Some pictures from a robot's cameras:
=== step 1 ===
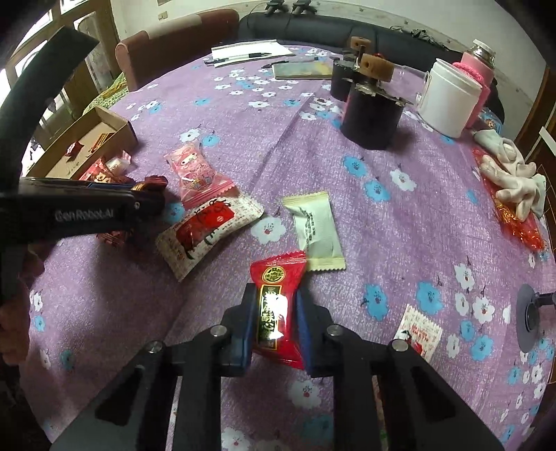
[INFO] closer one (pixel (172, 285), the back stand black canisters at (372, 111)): Pixel (172, 285).
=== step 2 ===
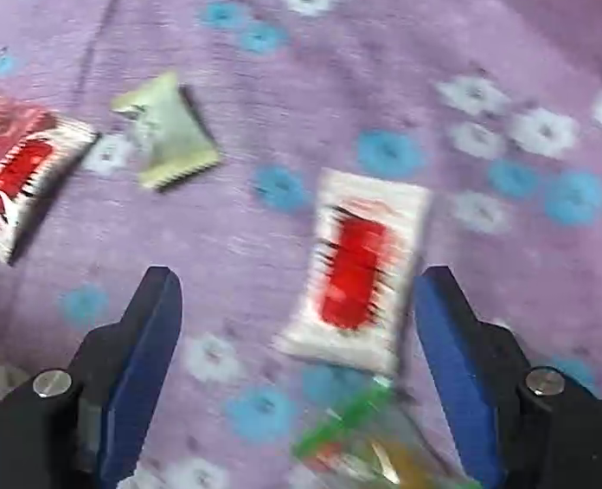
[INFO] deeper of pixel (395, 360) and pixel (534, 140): Pixel (534, 140).
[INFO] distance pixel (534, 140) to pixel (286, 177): 4.1 inches.
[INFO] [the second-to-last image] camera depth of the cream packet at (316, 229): 5.2 inches.
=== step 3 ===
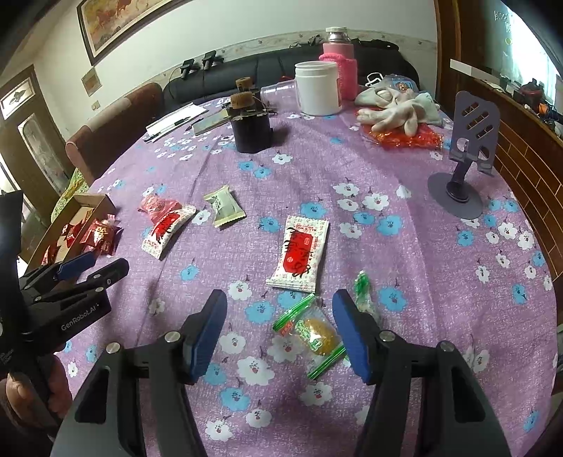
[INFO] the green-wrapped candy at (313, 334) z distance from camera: 5.0 inches.
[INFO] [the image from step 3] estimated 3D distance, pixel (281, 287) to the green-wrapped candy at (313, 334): 2.1 inches.
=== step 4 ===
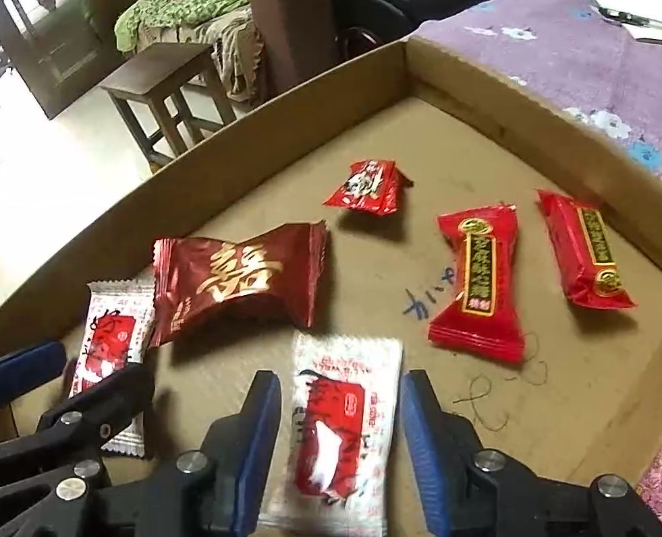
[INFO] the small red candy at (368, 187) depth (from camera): 6.9 inches.
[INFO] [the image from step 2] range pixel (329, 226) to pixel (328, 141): 1.9 inches.
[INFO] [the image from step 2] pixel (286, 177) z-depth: 8.4 inches.
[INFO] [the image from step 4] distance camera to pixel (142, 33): 67.7 inches.
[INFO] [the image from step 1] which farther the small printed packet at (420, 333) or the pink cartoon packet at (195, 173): The pink cartoon packet.
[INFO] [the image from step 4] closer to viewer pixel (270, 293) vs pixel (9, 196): Pixel (270, 293).
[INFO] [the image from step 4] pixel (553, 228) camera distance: 6.3 inches.
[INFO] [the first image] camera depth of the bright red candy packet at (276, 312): 3.9 inches.
